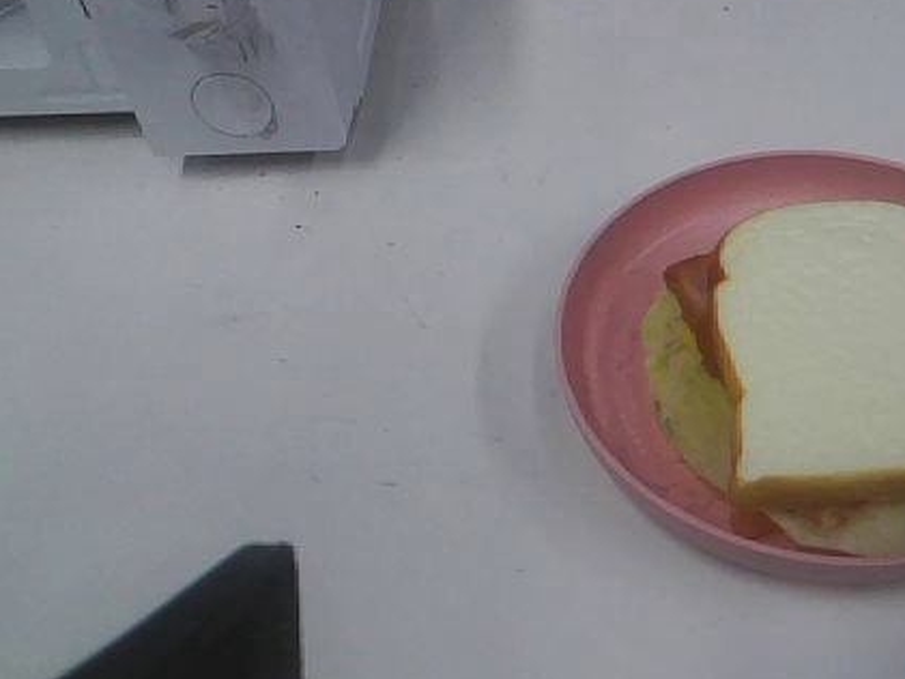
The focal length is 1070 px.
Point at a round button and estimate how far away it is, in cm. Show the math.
Pixel: (231, 102)
Edges: (192, 105), (274, 105)
Size in pixels = 274 - 192 = 82 px
Real size ≈ 3.7 cm
Depth = focal length × real size / size in pixels = 1070 × 3.7 / 82 = 48.3 cm
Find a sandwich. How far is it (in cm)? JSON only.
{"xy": [837, 379], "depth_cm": 38.2}
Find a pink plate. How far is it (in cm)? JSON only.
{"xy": [673, 220], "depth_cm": 48.2}
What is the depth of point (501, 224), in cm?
50.9
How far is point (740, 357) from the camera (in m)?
0.389
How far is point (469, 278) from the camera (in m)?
0.487
